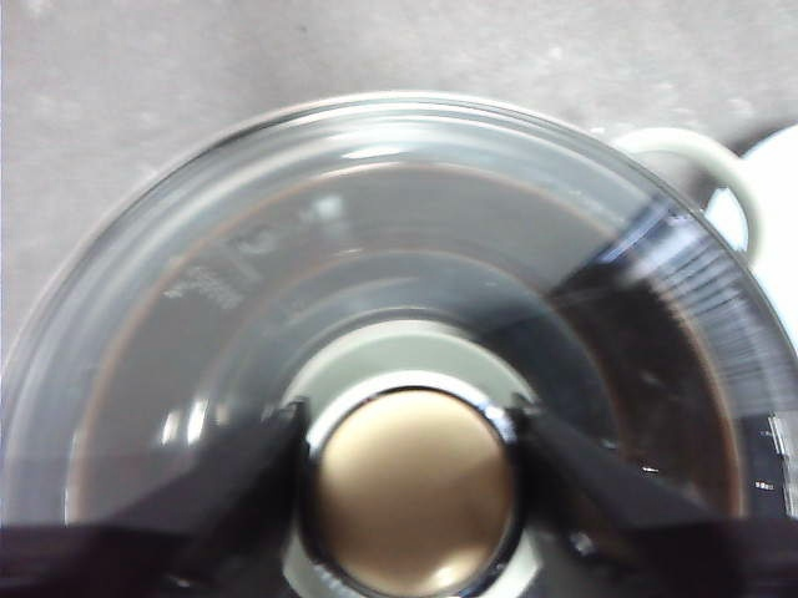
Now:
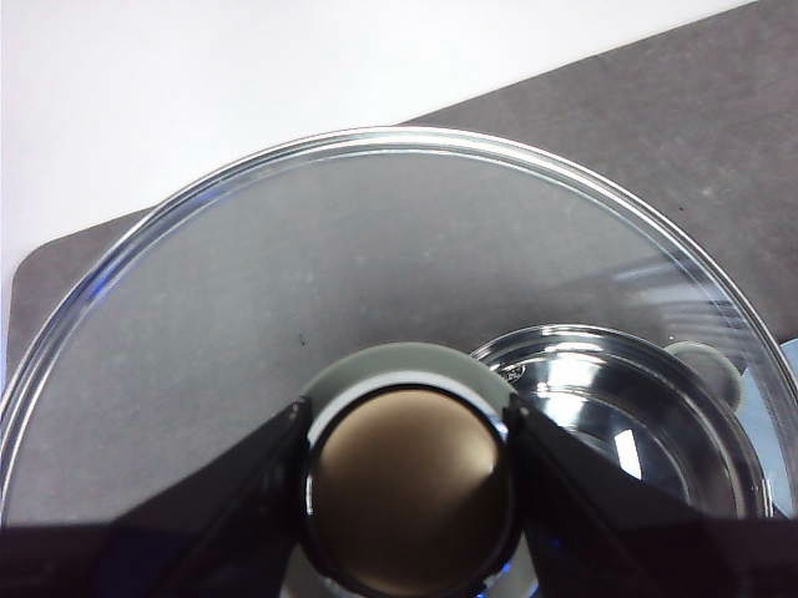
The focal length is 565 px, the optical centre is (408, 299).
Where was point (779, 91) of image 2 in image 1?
out of view
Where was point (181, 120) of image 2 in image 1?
out of view
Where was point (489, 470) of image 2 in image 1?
moved
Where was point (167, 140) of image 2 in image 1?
out of view
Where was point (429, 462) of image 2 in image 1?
moved
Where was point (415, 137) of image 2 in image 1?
out of view
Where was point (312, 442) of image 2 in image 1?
on the gripper
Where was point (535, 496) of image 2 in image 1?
on the gripper
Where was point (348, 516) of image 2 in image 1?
moved
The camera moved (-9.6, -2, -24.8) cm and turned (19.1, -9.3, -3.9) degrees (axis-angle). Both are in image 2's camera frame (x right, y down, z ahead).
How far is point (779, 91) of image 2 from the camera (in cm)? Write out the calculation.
Same point in image 1: out of view, so can't triangulate
Estimated depth ≈ 72.3 cm
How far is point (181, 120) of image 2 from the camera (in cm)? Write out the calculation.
Same point in image 1: out of view, so can't triangulate
Estimated depth ≈ 70.1 cm
